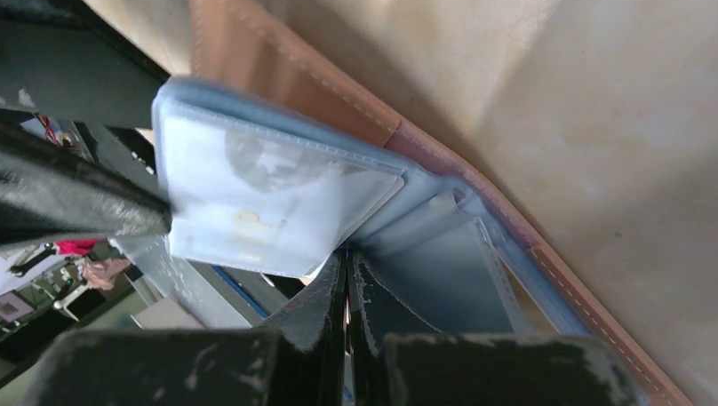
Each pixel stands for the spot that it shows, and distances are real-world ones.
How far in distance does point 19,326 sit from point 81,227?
4.428 metres

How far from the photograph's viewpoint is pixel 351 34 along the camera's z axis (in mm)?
91

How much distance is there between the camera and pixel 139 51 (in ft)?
0.385

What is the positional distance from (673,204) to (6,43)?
0.162 m

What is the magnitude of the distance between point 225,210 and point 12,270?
3.165 metres

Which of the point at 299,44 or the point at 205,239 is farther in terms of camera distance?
the point at 205,239

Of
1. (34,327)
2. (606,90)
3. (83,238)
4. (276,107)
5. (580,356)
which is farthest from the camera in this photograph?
(34,327)

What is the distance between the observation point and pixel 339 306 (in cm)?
9.2

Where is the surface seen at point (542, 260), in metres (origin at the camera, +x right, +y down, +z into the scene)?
(0.042, 0.013, 0.088)

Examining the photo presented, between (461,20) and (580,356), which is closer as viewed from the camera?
(580,356)

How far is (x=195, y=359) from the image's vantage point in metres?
0.032

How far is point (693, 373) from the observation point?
8.5 centimetres

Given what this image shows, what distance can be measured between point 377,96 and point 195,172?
0.165ft

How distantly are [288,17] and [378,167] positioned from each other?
0.048 metres

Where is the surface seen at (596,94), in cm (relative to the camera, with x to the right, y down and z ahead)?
(4.1, -1.9, 6.5)

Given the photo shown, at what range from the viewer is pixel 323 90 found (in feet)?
0.293

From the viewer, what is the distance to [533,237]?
88mm

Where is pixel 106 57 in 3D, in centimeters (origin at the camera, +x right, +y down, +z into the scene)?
(-7.3, -4.2, 11.0)

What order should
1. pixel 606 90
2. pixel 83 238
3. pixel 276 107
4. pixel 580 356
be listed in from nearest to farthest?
pixel 580 356
pixel 606 90
pixel 276 107
pixel 83 238

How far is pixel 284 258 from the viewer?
0.456 feet

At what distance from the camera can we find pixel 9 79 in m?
0.113

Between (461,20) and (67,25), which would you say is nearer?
(461,20)

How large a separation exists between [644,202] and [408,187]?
0.050 meters
